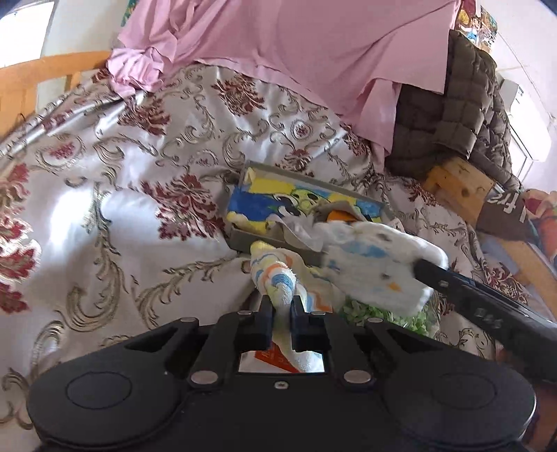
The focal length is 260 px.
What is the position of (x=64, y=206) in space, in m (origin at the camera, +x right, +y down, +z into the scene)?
(-0.207, -0.032, 0.183)

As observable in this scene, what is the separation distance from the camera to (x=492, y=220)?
51.0 cm

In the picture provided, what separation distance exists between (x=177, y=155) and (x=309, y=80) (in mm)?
701

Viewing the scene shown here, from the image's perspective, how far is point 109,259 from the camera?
0.23 m

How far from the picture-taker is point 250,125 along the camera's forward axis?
0.59 meters

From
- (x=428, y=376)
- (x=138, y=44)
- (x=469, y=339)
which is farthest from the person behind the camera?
(x=138, y=44)

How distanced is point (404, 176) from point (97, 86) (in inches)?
37.71

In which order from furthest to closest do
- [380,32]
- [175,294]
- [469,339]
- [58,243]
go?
1. [380,32]
2. [469,339]
3. [175,294]
4. [58,243]

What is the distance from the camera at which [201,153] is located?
49.4 cm

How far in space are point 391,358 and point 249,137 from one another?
0.59 m

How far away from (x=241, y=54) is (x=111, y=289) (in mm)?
891

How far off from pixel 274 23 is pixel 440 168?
80.7 cm

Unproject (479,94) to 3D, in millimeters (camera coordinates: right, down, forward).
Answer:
(632, -466, 550)

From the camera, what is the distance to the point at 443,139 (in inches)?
25.18

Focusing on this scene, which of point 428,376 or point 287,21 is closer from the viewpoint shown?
point 428,376

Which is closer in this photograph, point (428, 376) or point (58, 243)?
point (428, 376)

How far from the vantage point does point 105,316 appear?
193mm

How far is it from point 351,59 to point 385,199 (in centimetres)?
66.6

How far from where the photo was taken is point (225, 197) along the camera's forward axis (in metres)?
0.44

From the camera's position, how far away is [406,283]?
21.0 centimetres

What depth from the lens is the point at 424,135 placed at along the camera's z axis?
2.379 ft

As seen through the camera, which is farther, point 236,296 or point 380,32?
point 380,32

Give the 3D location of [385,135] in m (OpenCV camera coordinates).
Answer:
(0.343, -0.345, 0.764)
